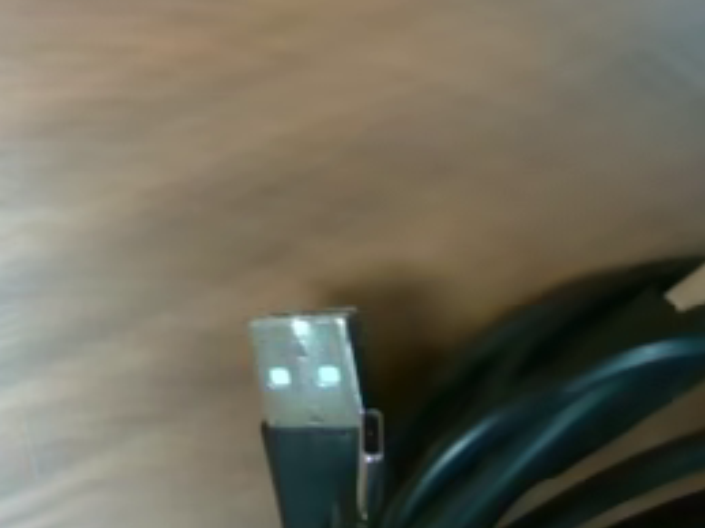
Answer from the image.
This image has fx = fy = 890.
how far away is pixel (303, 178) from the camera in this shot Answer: 0.111 m.
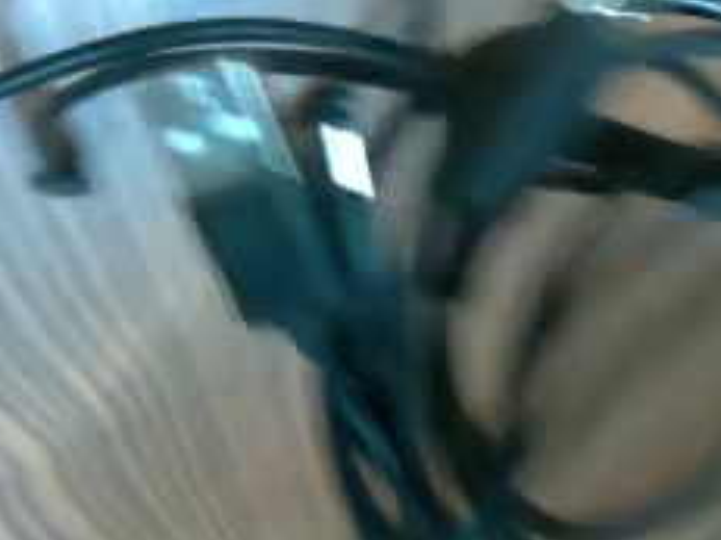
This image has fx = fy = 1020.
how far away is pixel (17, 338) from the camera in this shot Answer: 0.338 m.
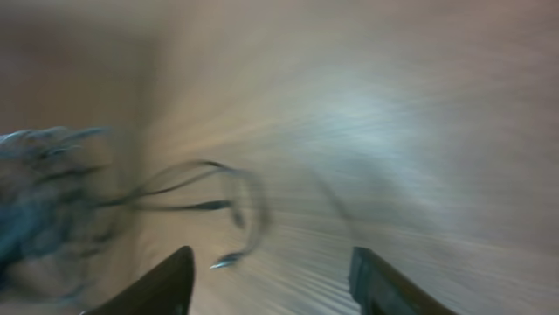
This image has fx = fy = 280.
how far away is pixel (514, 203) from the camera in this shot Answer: 0.133 m.
